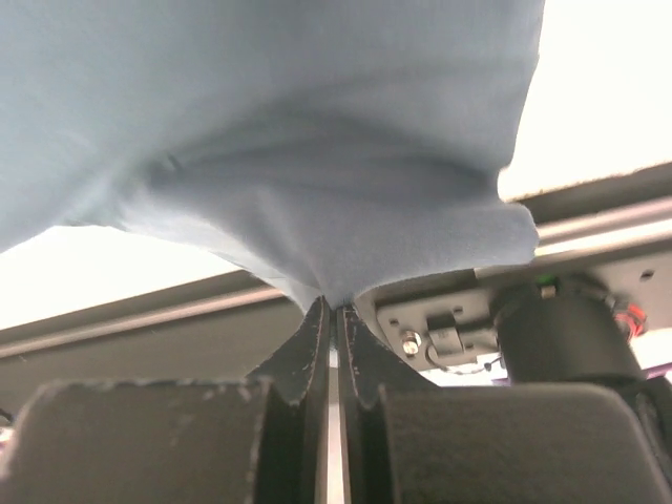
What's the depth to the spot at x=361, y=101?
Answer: roughly 0.168 metres
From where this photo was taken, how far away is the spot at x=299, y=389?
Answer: roughly 0.070 metres
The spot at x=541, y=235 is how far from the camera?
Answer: roughly 0.216 metres
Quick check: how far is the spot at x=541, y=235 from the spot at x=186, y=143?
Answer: roughly 0.185 metres
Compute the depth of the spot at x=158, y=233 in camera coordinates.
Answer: roughly 0.226 metres
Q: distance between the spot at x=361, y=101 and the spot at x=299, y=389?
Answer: roughly 0.132 metres
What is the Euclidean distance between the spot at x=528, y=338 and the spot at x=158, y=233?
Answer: roughly 0.208 metres
